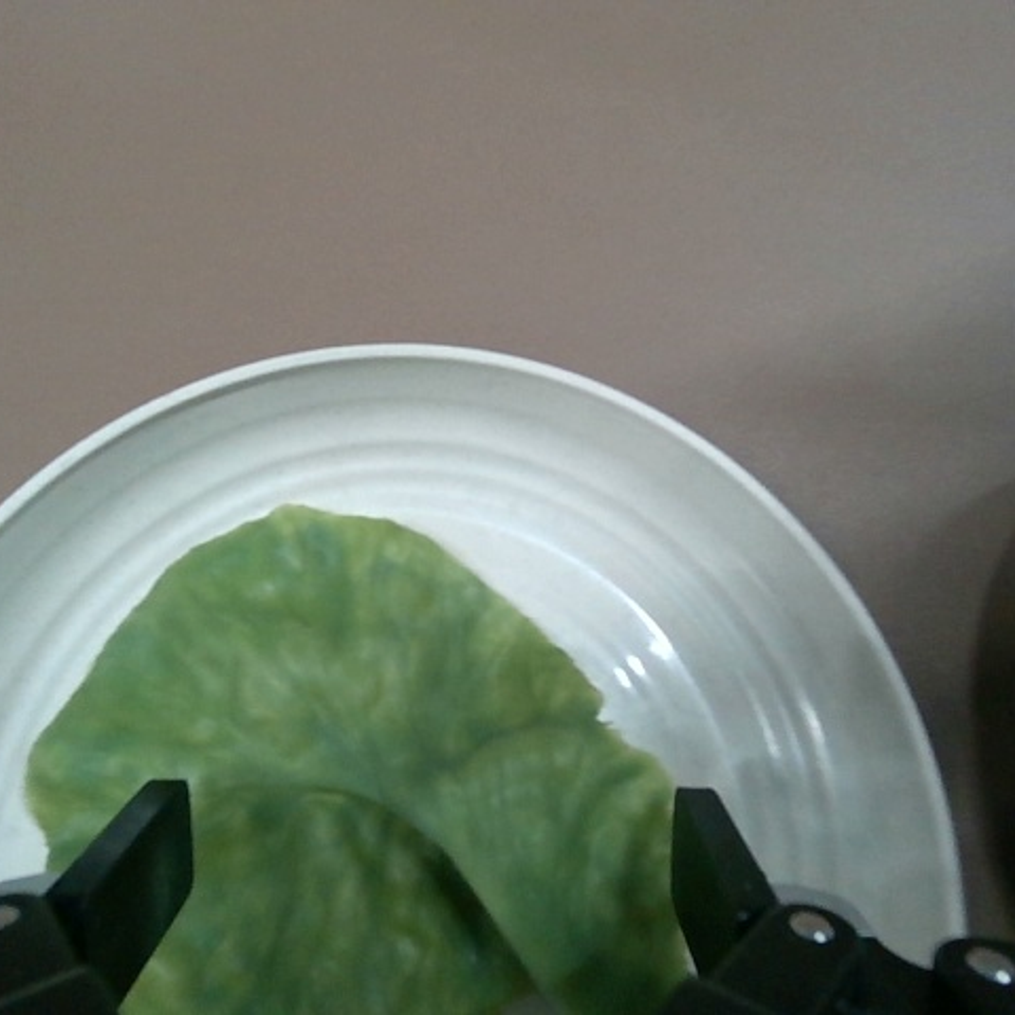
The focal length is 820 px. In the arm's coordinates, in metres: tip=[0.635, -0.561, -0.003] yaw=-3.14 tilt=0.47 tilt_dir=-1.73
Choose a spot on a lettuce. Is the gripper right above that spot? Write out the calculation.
Lettuce: pixel (352, 743)
Spot straight below the gripper: (433, 826)
Error right in the image ≈ -0.015 m
Error up in the image ≈ 0.015 m
Image right, in the arm's axes = (cos(yaw), sin(yaw)) = (cos(-3.14), sin(-3.14)) = (-1.000, -0.002)
Image up, in the arm's axes = (-sin(yaw), cos(yaw)) = (0.002, -1.000)
Move = error right * image right + error up * image up = -0.015 * (-1.000, -0.002) + 0.015 * (0.002, -1.000) = (0.015, -0.015) m
Goal = tip + move = (0.635, -0.561) + (0.015, -0.015) = (0.650, -0.576) m
Length of the move = sqrt(0.015^2 + (-0.015)^2) = 0.021 m
Lined up (within 0.02 m)? 0.021 >= 0.02, so no
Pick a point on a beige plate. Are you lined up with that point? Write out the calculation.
Beige plate: pixel (436, 443)
Spot straight below the gripper: (433, 826)
Error right in the image ≈ 0.000 m
Error up in the image ≈ 0.082 m
Image right, in the arm's axes = (cos(yaw), sin(yaw)) = (cos(-3.14), sin(-3.14)) = (-1.000, -0.002)
Image up, in the arm's axes = (-sin(yaw), cos(yaw)) = (0.002, -1.000)
Move = error right * image right + error up * image up = 0.000 * (-1.000, -0.002) + 0.082 * (0.002, -1.000) = (0.000, -0.082) m
Goal = tip + move = (0.635, -0.561) + (0.000, -0.082) = (0.635, -0.643) m
Length of the move = sqrt(0.000^2 + (-0.082)^2) = 0.082 m
Lined up (within 0.02 m)? 0.082 >= 0.02, so no
